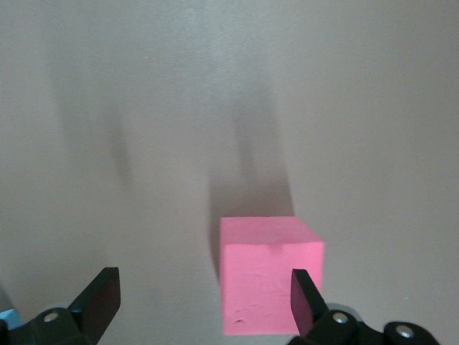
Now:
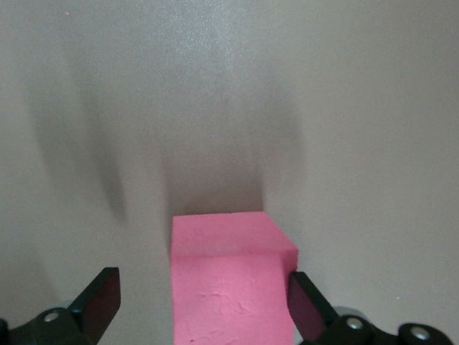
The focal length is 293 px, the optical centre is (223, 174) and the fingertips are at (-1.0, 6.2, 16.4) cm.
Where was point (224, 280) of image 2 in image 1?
[264, 264]
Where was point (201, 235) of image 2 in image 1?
[246, 230]
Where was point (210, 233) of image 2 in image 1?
[253, 229]
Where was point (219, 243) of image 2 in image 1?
[260, 236]
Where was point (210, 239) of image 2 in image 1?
[253, 233]
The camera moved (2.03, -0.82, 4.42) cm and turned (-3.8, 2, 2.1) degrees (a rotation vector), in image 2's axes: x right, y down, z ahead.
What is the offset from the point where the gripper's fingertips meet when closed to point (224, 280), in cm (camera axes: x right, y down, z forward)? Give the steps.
Match in image 1: (264, 264)
Lens distortion: small
Without the rotation = (264, 264) rotated by (3.8, -2, -2.1) degrees = (256, 241)
Shift in y = 241 - 280 = -39 px
Pixels from centre = 241 - 174 = 67 px
Depth = (focal length · move down - pixels from centre · move ahead) / shift = (293 · (-0.82) - 67 · 4.42) / (-39) = (-240.26 - 296.14) / (-39) = -536.4 / (-39) = 13.8 cm
Right of the camera = (x - centre x) · depth / focal length = (224 - 223) · 13.8 / 293 = 0.0 cm
Down from the camera = (y - centre y) · depth / focal length = (280 - 174) · 13.8 / 293 = 5.0 cm
From the fingertips = (right, down, depth) - fingertips = (0.0, 5.0, 13.8) - (-1.0, 6.2, 16.4) = (1.0, -1.2, -2.6) cm
Between the fingers? maybe
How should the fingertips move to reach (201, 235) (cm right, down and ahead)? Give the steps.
Match in image 1: (246, 230)
Lens distortion: small
Without the rotation = (246, 230) rotated by (3.8, -2, -2.1) degrees = (237, 209)
Shift in x = 237 - 201 = 36 px
Pixels from centre = 237 - 223 = 14 px
Depth = (focal length · move right - pixels from centre · move ahead) / shift = (293 · 2.03 - 14 · 4.42) / 36 = (594.79 - 61.88) / 36 = 532.91 / 36 = 14.8 cm
Right of the camera = (x - centre x) · depth / focal length = (201 - 223) · 14.8 / 293 = -1.1 cm
Down from the camera = (y - centre y) · depth / focal length = (235 - 174) · 14.8 / 293 = 3.1 cm
From the fingertips = (right, down, depth) - fingertips = (-1.1, 3.1, 14.8) - (-1.0, 6.2, 16.4) = (-0.1, -3.1, -1.6) cm
Between the fingers? no
